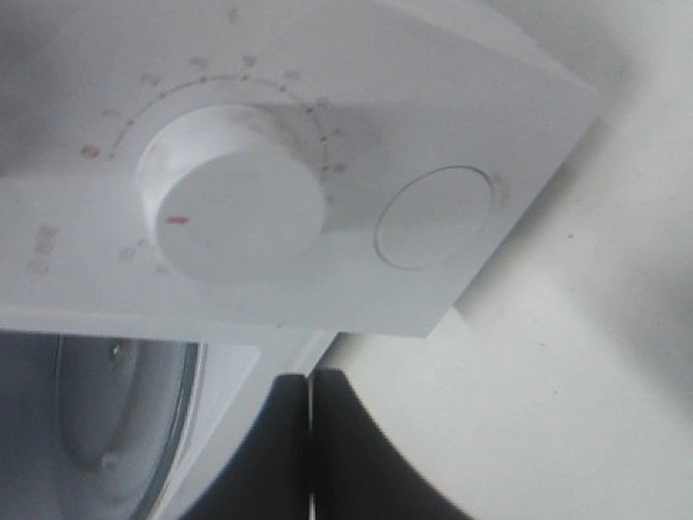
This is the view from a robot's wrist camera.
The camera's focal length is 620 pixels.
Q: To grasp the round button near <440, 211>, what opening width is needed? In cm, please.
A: 3.4
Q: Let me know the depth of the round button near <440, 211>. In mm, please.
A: 165
